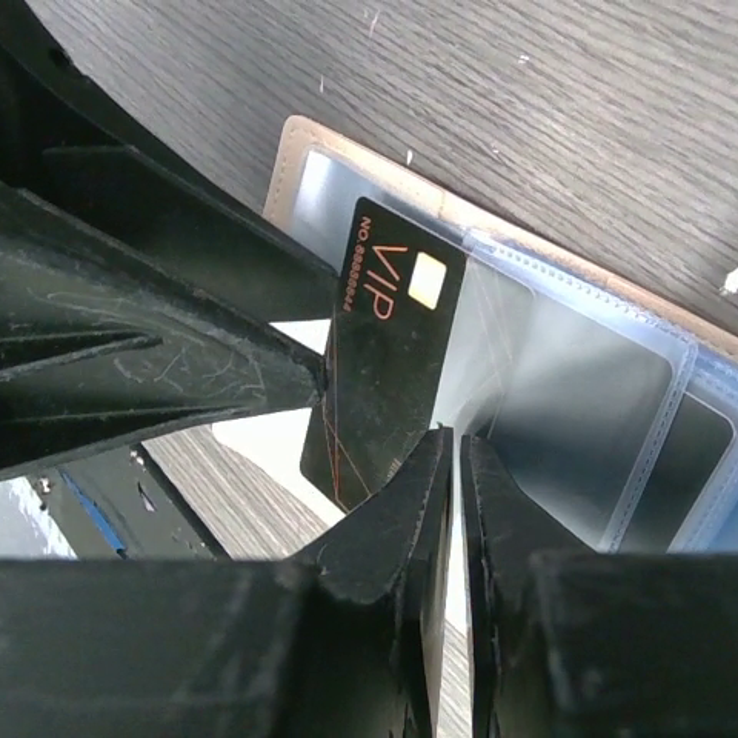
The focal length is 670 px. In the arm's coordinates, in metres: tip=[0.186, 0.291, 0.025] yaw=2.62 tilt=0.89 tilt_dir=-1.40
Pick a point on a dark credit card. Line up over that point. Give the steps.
Dark credit card: pixel (405, 268)
Going straight down, the gripper lands at: (488, 430)
Offset right in the picture ≈ -0.018 m
Offset up in the picture ≈ 0.038 m
Picture right, in the arm's axes = (cos(yaw), sin(yaw)) = (cos(2.62), sin(2.62)) = (-0.867, 0.498)
Picture up, in the arm's axes = (-sin(yaw), cos(yaw)) = (-0.498, -0.867)
Move = offset right × picture right + offset up × picture up = -0.018 × (-0.867, 0.498) + 0.038 × (-0.498, -0.867) = (-0.003, -0.042) m
New position = tip + move = (0.186, 0.291) + (-0.003, -0.042) = (0.183, 0.249) m
Distance to move = √((-0.003)² + (-0.042)²) = 0.042 m
Lined up before moving (within 0.02 m)? 0.042 ≥ 0.02, so no
